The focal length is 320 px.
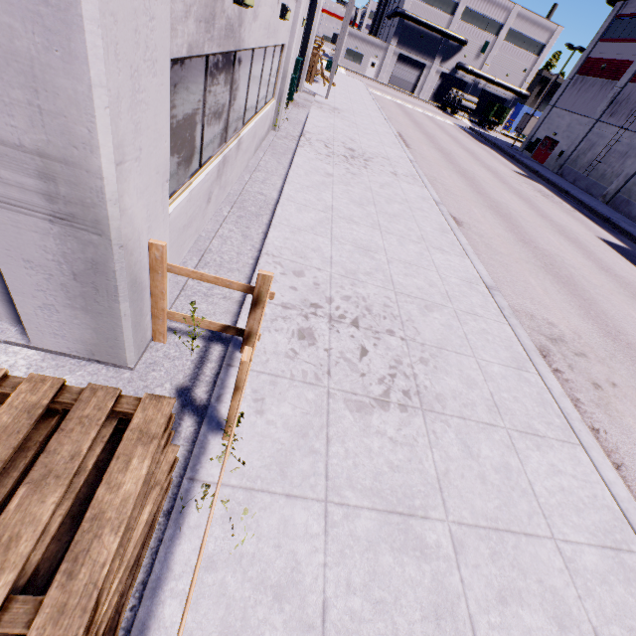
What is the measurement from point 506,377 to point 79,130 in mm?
5806

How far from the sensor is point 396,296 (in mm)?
5785

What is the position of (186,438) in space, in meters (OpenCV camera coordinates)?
(-1.26, 1.15, 3.04)

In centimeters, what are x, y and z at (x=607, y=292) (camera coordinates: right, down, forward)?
(965, -84, 1059)

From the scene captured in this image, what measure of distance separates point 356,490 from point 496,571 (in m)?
1.43

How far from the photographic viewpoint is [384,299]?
5.59 meters

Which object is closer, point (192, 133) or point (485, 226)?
point (192, 133)

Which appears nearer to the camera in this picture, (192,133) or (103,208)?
(103,208)

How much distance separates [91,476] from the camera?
189cm

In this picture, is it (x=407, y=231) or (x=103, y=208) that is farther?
(x=407, y=231)

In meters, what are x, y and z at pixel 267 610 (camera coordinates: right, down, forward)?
(-0.35, 2.06, 2.24)

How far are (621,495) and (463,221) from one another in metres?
9.46

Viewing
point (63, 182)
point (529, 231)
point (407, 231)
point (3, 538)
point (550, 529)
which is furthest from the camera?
point (529, 231)

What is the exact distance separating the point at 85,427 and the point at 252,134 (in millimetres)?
8174

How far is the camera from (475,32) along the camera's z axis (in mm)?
50812

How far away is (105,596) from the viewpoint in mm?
1388

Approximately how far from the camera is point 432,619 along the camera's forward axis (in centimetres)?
250

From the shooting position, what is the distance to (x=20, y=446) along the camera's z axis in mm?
1674

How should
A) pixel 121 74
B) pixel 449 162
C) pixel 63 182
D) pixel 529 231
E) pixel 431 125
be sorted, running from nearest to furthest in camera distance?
1. pixel 121 74
2. pixel 63 182
3. pixel 529 231
4. pixel 449 162
5. pixel 431 125

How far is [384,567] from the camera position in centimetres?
265

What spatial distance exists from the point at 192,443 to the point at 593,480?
4907 mm

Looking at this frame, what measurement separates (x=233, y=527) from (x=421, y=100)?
222ft

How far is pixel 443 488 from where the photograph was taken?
334 centimetres
